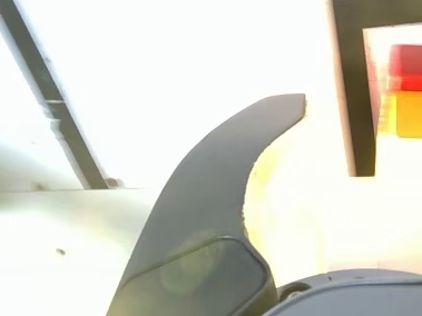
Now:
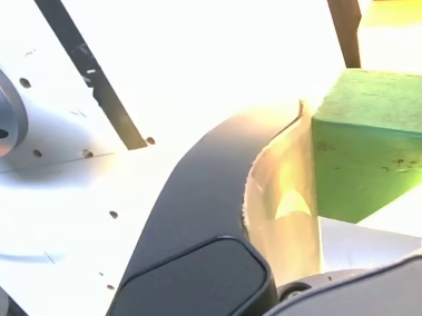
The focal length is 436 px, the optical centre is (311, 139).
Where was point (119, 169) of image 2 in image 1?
[75, 207]
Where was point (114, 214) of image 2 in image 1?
[62, 252]
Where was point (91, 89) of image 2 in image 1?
[51, 120]
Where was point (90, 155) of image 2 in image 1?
[42, 188]
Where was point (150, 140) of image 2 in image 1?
[112, 182]
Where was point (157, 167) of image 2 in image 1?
[119, 210]
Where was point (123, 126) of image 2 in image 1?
[84, 163]
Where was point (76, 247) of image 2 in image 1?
[13, 280]
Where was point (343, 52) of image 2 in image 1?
[344, 122]
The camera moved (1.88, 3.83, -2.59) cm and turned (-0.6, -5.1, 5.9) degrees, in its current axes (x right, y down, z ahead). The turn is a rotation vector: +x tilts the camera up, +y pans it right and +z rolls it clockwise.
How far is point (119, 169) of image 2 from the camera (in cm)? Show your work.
Same point in image 1: (75, 207)
Lens distortion: small
With the camera's turn undone = (75, 207) rotated by (0.6, 5.1, -5.9) degrees = (131, 221)
Parallax in y = 221 - 169 = 52 px
Pixels from centre = 221 - 139 = 82 px
Depth = (focal length × move down - pixels from centre × move ahead) / parallax = (436 × 3.83 - 82 × (-2.59)) / 52 = (1669.88 - (-212.38)) / 52 = 1882.26 / 52 = 36.2 cm
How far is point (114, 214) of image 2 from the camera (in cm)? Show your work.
Same point in image 1: (62, 252)
Lens distortion: small
With the camera's turn undone = (62, 252) rotated by (0.6, 5.1, -5.9) degrees = (124, 264)
Parallax in y = 264 - 214 = 50 px
Pixels from centre = 264 - 139 = 125 px
Depth = (focal length × move down - pixels from centre × move ahead) / parallax = (436 × 3.83 - 125 × (-2.59)) / 50 = (1669.88 - (-323.75)) / 50 = 1993.63 / 50 = 39.9 cm
